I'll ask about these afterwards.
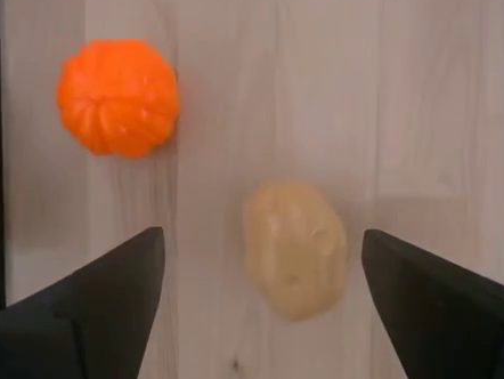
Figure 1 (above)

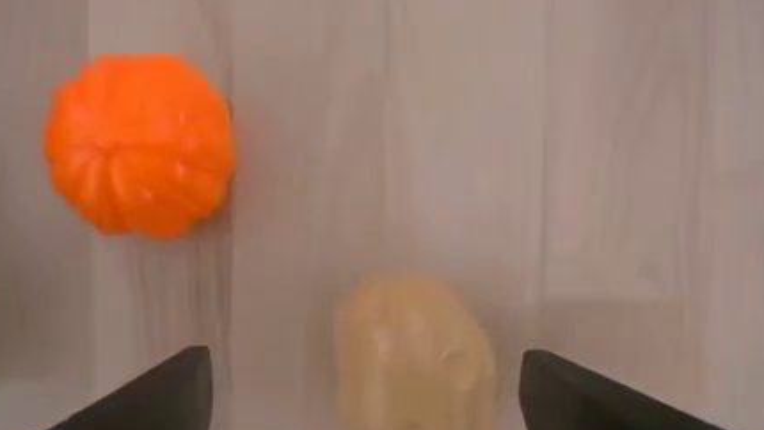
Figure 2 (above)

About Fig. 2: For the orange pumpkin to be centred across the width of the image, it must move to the right.
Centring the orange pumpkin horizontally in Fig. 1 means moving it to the right.
